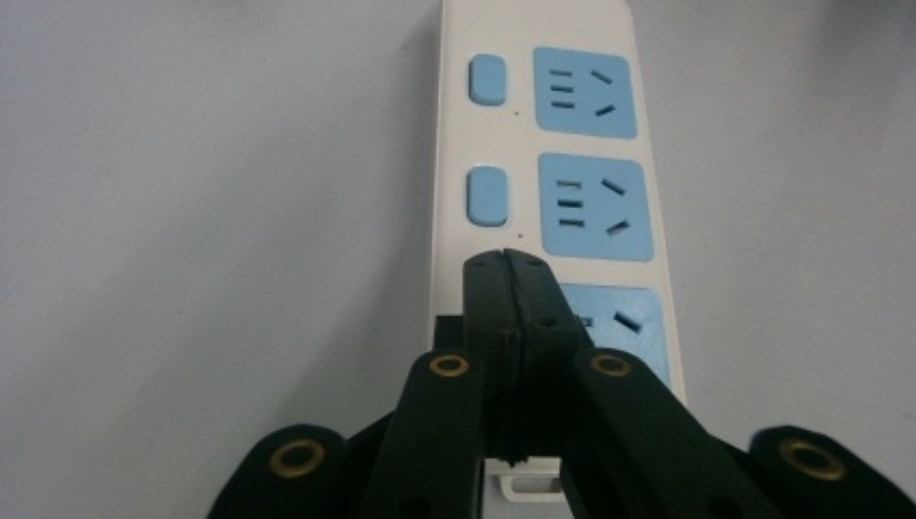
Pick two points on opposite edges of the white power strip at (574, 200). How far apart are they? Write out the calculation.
Actual span ≈ 6.9 cm
Edge pixels: (435, 200), (657, 200)
Span in pixels = 657 − 435 = 222 px
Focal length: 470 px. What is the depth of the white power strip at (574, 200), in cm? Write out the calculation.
Depth = focal length × actual span / span in pixels = 470 × 6.9 / 222 = 14.6 cm
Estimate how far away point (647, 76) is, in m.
0.199
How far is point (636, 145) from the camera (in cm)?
15.0
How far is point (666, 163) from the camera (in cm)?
18.4
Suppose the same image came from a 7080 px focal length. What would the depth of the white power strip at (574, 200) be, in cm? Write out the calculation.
Depth = focal length × actual span / span in pixels = 7080 × 6.9 / 222 = 220.1 cm
